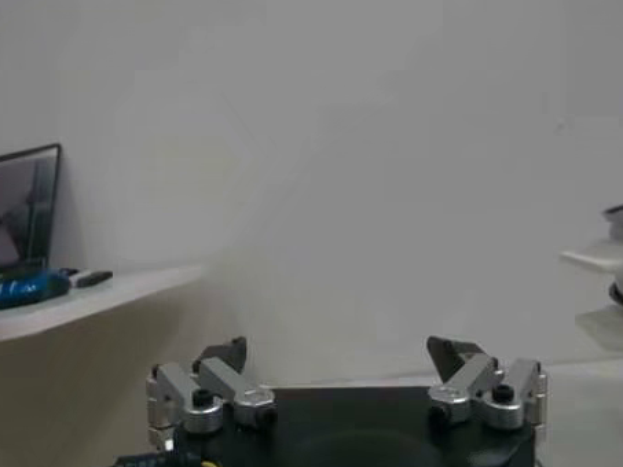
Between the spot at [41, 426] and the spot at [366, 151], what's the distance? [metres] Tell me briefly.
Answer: 0.715 metres or so.
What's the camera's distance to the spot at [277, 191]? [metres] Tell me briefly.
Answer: Around 0.682 metres.
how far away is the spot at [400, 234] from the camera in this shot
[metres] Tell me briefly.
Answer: I'd say 0.655 metres.
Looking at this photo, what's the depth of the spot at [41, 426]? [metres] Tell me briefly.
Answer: The camera is 0.769 metres from the spot at [41, 426].
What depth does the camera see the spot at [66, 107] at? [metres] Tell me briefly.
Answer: About 0.735 metres from the camera.
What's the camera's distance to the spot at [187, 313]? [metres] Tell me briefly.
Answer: The camera is 0.716 metres from the spot at [187, 313].
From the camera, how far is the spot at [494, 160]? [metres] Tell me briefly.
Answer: The spot at [494, 160] sits about 0.629 metres away.
